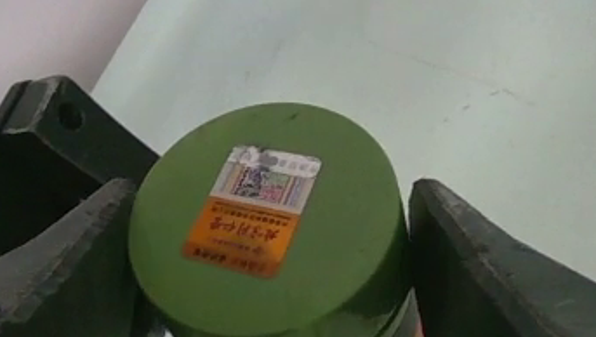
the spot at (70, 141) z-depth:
18.9 centimetres
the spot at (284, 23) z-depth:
57.9 centimetres
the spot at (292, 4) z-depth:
57.8 centimetres
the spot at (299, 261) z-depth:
12.2 centimetres
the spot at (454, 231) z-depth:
11.6 centimetres
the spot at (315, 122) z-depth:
13.9 centimetres
